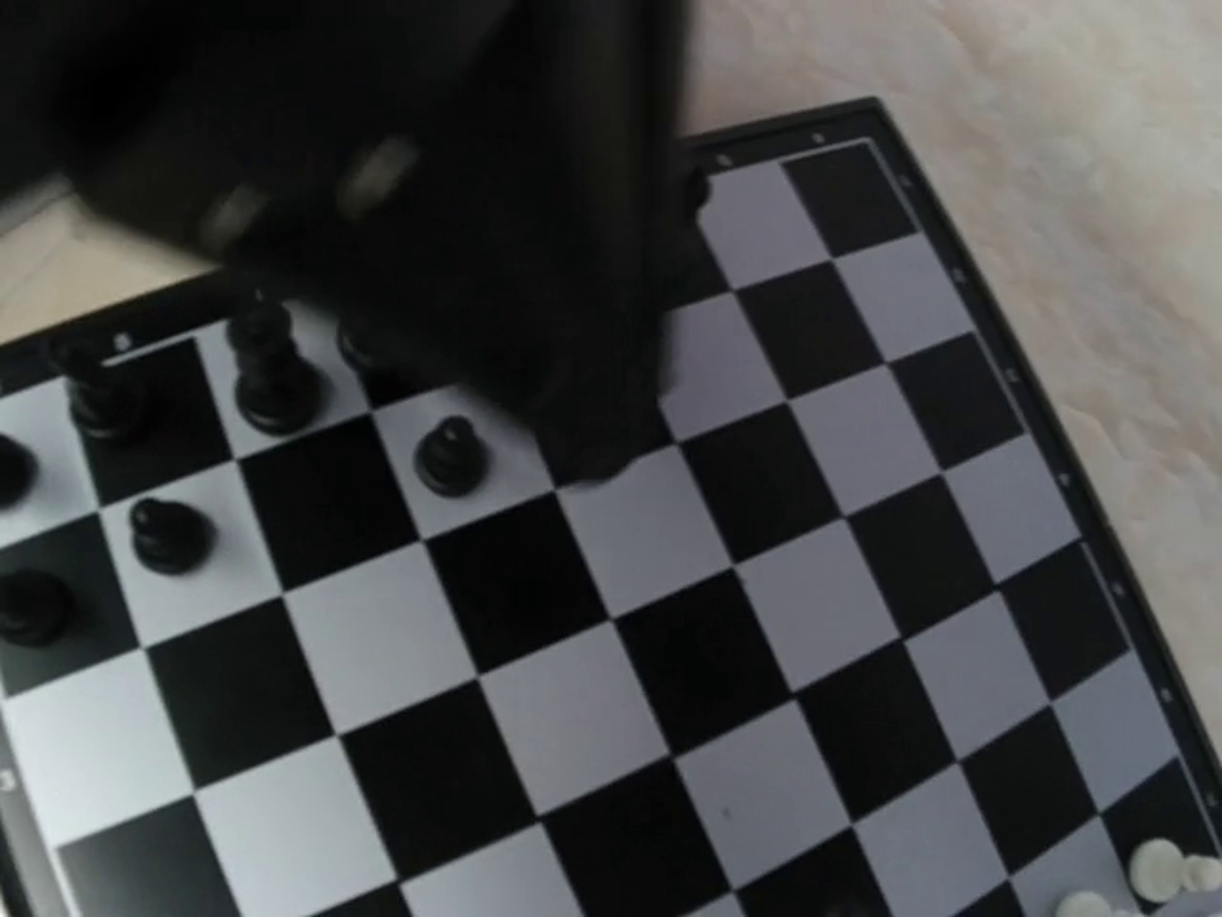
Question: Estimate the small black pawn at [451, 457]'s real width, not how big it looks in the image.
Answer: Close to 1.6 centimetres.

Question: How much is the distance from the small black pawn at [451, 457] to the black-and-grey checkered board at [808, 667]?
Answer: It's about 9.3 centimetres.

